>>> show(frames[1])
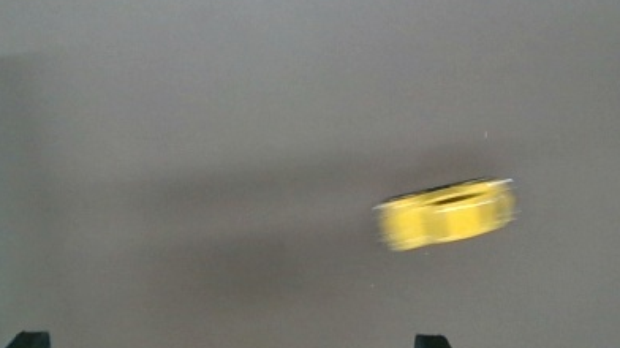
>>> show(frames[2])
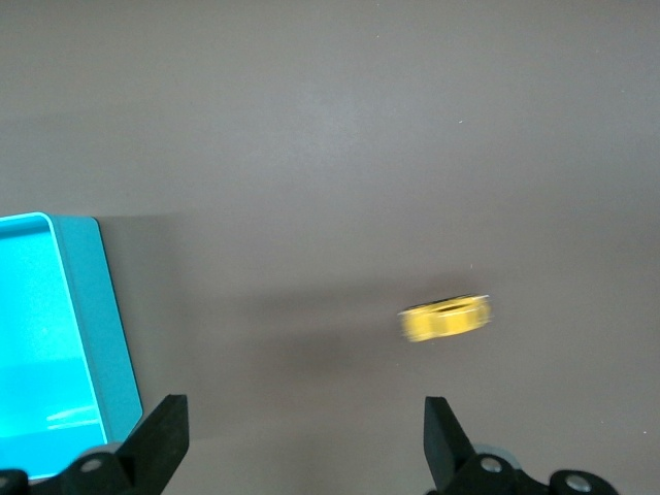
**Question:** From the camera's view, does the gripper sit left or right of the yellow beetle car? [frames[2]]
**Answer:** Left.

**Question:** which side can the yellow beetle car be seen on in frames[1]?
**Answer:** Right.

